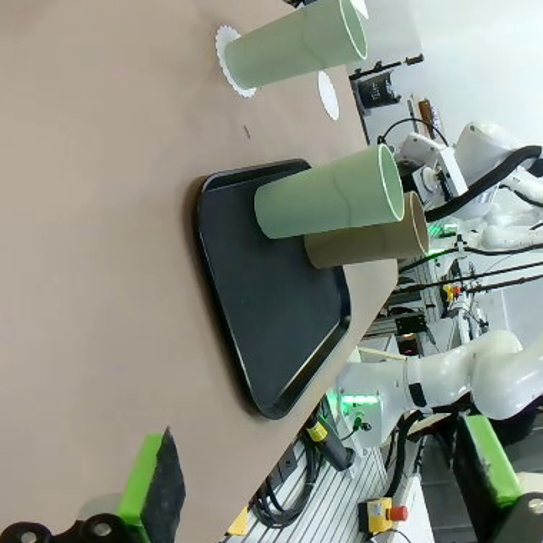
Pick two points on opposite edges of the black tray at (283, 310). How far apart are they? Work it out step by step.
Actual size ≈ 26.5 cm
Opposite edges: (240, 170), (309, 382)
Size in the image = √((309 - 240)² + (382 - 170)²) = 223 px
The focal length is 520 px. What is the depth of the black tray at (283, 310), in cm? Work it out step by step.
Distance from the camera = focal length × actual size / size in the image = 520 × 26.5 / 223 = 61.8 cm
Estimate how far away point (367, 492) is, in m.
1.137
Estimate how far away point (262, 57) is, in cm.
57.6
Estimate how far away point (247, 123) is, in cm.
61.9
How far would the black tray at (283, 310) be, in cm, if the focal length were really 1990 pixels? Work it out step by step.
Distance from the camera = focal length × actual size / size in the image = 1990 × 26.5 / 223 = 236.5 cm
